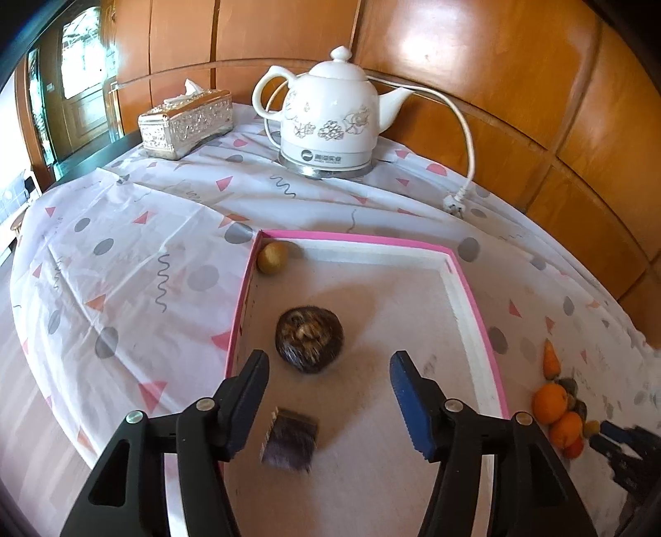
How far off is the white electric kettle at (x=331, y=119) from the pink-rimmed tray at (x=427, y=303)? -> About 252 mm.
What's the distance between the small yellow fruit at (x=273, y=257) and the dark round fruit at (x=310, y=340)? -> About 80 mm.
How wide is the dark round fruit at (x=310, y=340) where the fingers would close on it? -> About 46 mm.
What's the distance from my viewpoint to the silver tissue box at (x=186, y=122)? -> About 324 mm.
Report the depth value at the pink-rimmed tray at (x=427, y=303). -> About 222 mm.
